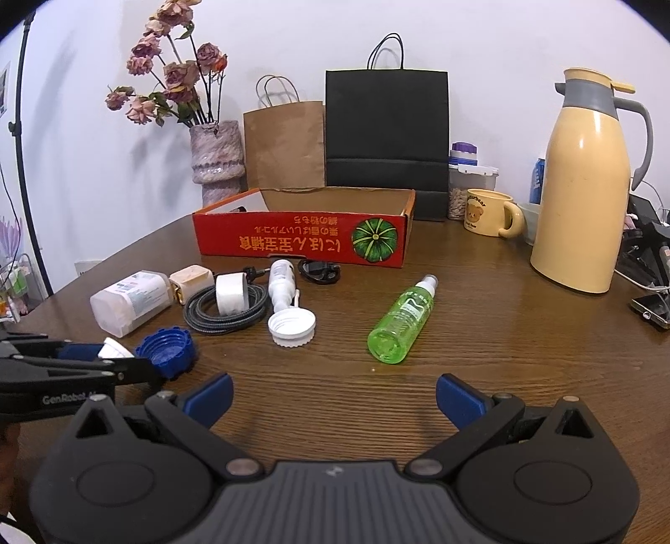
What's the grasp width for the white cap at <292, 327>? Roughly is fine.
40 mm

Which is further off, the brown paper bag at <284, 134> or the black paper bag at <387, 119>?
the brown paper bag

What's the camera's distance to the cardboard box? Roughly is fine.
388 mm

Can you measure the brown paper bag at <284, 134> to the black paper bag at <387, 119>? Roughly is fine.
240 mm

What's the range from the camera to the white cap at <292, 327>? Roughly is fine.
260 mm

